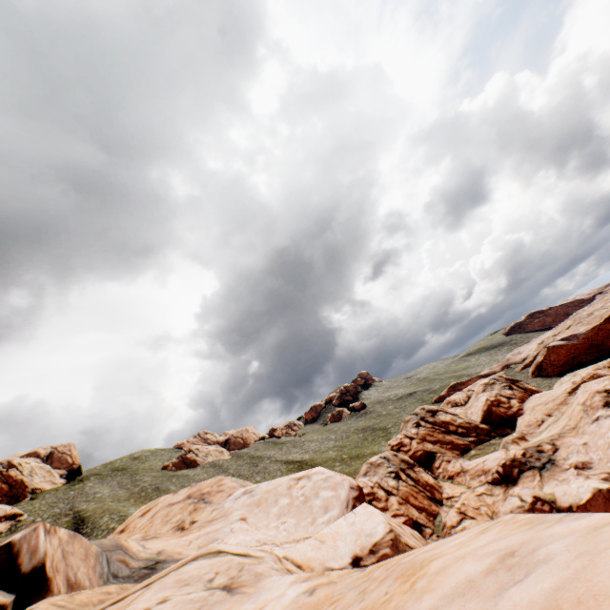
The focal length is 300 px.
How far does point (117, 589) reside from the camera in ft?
29.9

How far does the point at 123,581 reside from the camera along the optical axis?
1113 cm

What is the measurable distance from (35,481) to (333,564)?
97548mm

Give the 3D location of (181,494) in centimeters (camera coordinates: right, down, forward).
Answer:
(-925, 1418, 2286)

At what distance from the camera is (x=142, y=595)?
6645mm

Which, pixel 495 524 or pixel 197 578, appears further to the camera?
pixel 197 578

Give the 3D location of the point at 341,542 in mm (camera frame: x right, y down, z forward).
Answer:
(1317, 8534, 10945)

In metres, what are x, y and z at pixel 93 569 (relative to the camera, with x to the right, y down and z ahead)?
(-7.38, 9.24, 10.66)

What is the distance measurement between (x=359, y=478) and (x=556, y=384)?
124 ft

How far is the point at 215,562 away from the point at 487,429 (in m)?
52.9

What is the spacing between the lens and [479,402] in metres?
52.7

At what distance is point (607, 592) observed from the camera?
4.81ft

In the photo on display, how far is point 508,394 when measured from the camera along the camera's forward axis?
52.5 meters

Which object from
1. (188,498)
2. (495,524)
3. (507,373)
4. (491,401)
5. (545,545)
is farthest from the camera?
(507,373)

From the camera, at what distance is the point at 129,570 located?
12008 millimetres

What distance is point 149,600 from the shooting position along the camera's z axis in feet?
20.1

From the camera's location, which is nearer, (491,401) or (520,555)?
(520,555)

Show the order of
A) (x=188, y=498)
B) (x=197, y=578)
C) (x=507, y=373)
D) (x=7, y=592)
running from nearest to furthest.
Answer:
1. (x=197, y=578)
2. (x=7, y=592)
3. (x=188, y=498)
4. (x=507, y=373)

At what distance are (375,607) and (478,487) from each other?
41.5m

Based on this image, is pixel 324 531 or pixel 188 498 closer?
pixel 324 531

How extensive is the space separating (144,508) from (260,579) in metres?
24.3

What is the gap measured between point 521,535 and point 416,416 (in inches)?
2295

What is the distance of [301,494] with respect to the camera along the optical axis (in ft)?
59.5
